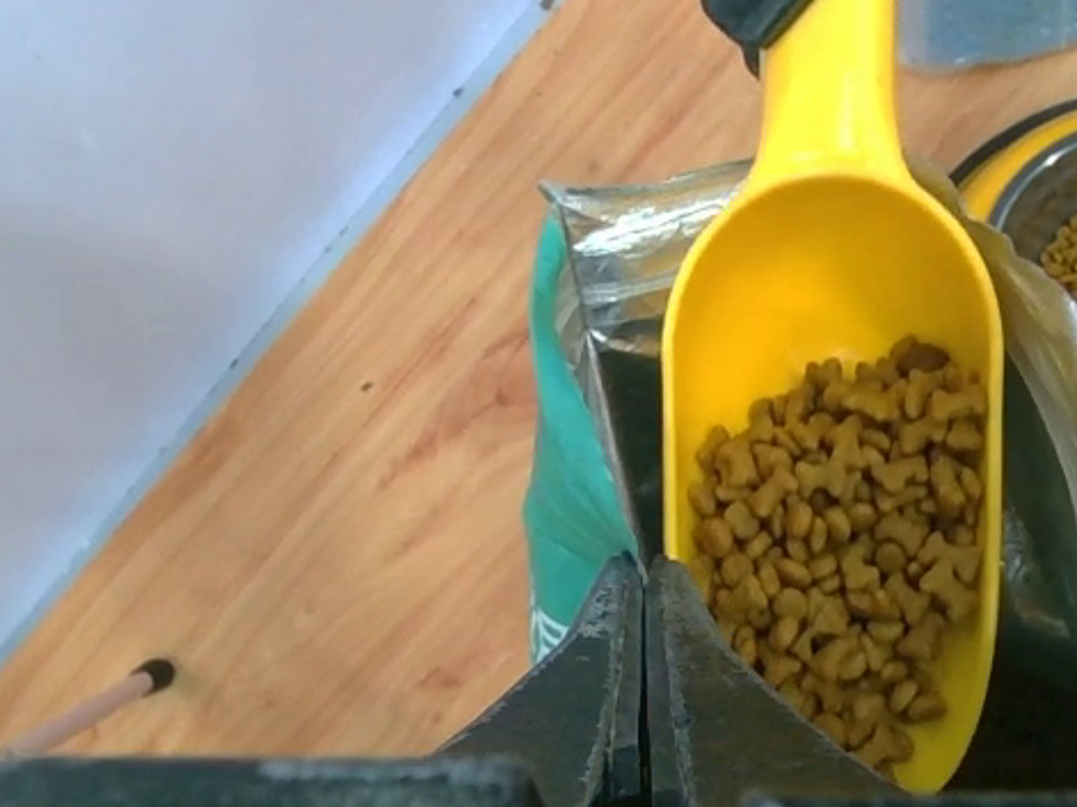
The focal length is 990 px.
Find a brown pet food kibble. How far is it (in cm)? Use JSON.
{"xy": [835, 497], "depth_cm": 17.5}
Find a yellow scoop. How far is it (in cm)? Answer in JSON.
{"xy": [835, 268], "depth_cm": 18.2}
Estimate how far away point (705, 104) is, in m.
0.56
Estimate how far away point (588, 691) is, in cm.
9.4
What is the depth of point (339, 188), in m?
0.62
